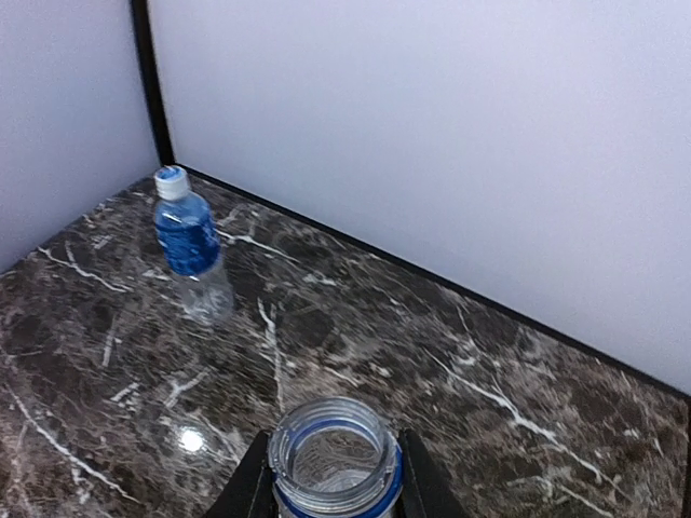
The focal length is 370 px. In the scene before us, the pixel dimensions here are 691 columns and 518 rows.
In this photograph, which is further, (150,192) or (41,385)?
(150,192)

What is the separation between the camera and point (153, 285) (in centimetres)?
50.4

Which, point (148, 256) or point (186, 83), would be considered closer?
point (148, 256)

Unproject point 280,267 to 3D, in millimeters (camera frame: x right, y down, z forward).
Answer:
(-81, 10, 540)

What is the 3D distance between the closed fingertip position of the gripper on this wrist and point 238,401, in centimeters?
32.4

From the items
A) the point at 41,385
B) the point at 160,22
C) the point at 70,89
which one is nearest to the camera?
the point at 41,385

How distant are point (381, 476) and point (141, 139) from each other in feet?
2.875

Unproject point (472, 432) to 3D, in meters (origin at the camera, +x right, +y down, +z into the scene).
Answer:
(0.150, 0.189, 0.357)

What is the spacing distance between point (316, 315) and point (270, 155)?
0.307 metres

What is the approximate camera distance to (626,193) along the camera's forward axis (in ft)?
1.064

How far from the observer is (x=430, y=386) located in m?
0.402

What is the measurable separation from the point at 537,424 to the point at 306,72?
0.552 metres

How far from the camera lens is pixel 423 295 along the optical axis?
0.505 metres

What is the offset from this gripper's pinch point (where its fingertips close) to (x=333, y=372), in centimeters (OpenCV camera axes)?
(-0.3, 7.8, 32.1)

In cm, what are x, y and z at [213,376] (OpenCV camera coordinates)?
(-14.3, 13.6, 40.3)

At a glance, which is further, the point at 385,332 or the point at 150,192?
the point at 150,192

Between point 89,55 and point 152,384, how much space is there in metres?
0.632

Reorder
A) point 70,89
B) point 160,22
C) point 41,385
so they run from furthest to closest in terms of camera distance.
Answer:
point 160,22 → point 70,89 → point 41,385

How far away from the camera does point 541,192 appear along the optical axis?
39.2 centimetres

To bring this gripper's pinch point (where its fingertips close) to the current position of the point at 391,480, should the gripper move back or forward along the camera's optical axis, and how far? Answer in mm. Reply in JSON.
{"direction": "back", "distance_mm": 21}

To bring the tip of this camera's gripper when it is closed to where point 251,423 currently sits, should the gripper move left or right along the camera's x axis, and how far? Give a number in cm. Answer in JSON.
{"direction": "left", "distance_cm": 9.1}

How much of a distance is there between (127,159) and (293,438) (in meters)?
0.844

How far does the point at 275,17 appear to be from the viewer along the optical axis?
45.4 cm

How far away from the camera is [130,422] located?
1.141 ft

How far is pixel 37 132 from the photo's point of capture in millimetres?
517

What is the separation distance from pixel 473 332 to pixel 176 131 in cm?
72.5

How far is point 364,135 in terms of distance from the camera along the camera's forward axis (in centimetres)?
49.4
